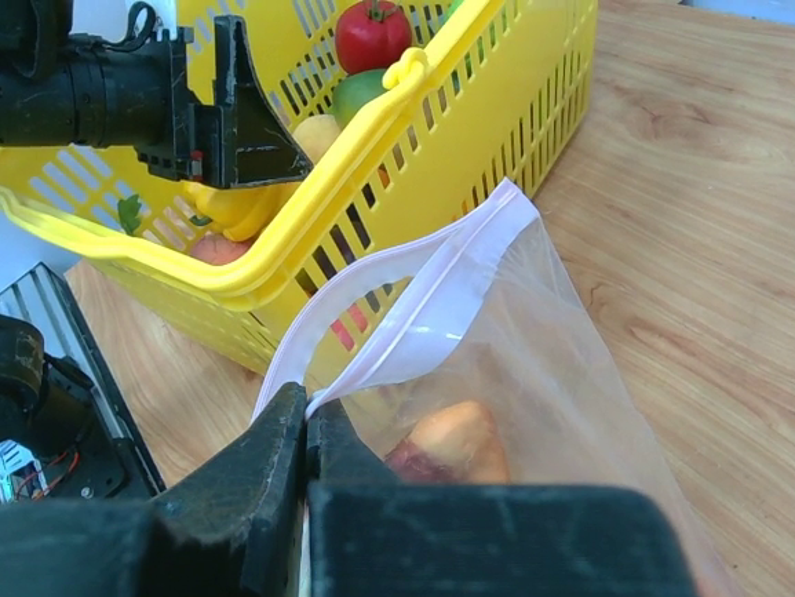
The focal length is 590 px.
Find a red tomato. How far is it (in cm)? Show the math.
Location: (374, 31)
Endpoints: (337, 40), (411, 27)
Size in pixels = sqrt((411 - 337)**2 + (40 - 27)**2) = 75 px
Actual size ~ 7.5 cm
Depth = focal length * actual size / size in pixels = 590 * 7.5 / 75 = 59.0 cm
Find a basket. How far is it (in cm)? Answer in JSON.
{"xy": [474, 117], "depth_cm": 37.0}
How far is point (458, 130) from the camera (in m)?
0.36
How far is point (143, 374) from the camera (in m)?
0.60
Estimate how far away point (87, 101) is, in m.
0.34
